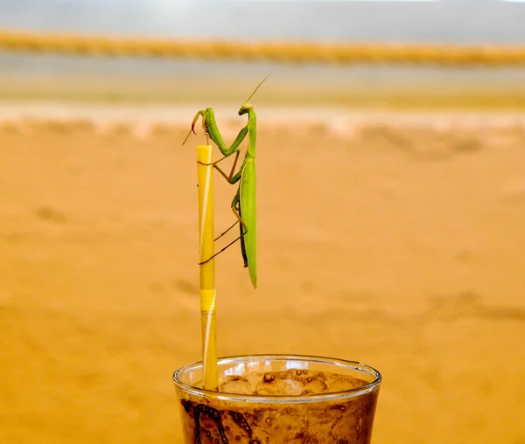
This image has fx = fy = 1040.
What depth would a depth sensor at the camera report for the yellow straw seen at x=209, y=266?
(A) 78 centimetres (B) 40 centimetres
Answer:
(B)
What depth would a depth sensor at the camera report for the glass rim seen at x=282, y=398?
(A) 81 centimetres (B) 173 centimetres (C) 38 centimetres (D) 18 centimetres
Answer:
(C)
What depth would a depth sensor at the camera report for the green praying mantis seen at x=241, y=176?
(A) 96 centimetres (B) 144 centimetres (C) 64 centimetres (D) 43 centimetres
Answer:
(D)
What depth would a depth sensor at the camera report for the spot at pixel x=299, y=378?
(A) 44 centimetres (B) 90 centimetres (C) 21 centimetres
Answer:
(A)
